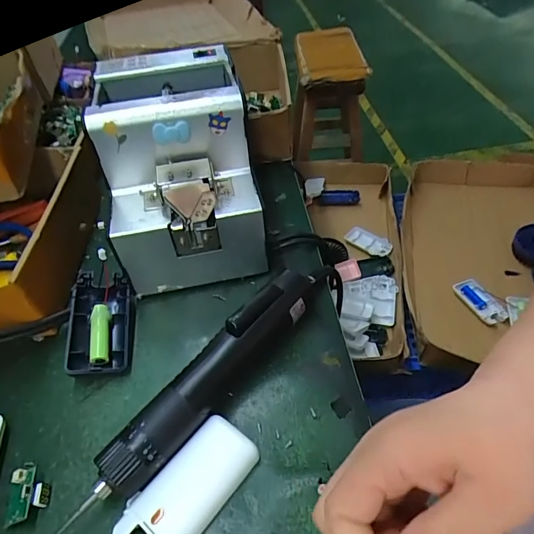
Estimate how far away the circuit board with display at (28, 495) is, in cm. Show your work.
Endpoints: (29, 462), (21, 523)
True span ≈ 3.9 cm
Span in the image = √((29 - 21)² + (523 - 462)²) = 62 px
Focal length ≈ 410 px
Depth = focal length × true span / span in the image = 410 × 3.9 / 62 = 25.8 cm
